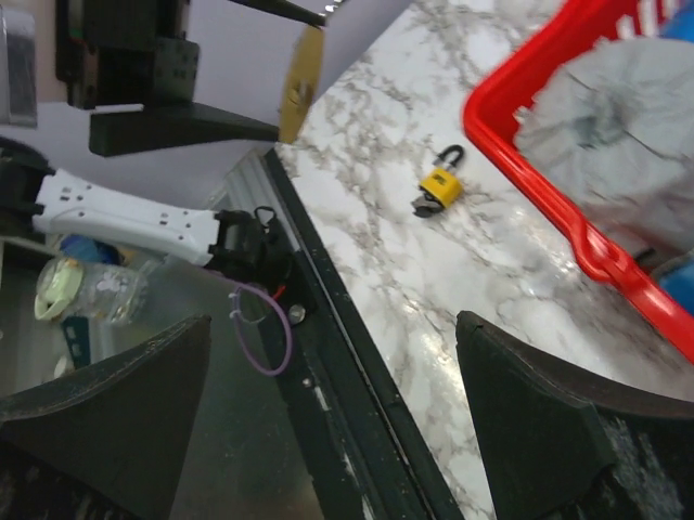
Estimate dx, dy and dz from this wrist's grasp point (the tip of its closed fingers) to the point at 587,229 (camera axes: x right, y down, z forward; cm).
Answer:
(12.7, -3.7, 6.7)

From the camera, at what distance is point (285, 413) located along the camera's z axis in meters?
0.590

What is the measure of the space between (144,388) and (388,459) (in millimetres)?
446

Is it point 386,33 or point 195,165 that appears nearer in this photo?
point 386,33

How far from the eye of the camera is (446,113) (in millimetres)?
594

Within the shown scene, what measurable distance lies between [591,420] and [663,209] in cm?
21.1

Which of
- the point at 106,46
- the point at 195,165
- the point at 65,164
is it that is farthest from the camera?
the point at 195,165

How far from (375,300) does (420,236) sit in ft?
0.335

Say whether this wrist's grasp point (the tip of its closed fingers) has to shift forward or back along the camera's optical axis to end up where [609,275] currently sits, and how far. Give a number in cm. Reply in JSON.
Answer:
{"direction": "forward", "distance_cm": 5.2}

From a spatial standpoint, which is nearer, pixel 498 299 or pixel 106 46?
pixel 106 46

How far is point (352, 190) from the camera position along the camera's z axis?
2.132 feet

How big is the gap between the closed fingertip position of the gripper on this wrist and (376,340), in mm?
406

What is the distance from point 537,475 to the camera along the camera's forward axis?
85 millimetres

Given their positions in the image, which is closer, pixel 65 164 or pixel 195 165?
pixel 65 164

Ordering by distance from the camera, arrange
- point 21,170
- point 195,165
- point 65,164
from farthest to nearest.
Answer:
point 195,165
point 65,164
point 21,170

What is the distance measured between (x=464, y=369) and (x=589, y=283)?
35.3 centimetres

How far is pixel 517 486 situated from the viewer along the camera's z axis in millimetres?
95

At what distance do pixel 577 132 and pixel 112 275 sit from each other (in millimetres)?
844

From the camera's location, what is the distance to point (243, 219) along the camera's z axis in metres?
0.575

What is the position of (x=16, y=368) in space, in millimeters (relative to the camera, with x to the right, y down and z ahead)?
(-1760, 564, 2221)

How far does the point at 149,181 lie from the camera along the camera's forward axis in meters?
0.798

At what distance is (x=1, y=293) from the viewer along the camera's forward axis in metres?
2.407

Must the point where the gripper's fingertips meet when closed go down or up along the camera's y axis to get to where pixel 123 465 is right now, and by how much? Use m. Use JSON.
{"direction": "down", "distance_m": 0.024}

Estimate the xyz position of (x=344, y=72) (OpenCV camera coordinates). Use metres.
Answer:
(-0.010, -0.347, 0.773)

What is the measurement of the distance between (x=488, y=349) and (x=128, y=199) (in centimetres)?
51.0

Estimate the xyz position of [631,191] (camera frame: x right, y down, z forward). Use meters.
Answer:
(0.148, -0.037, 0.221)

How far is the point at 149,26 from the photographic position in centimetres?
22.3
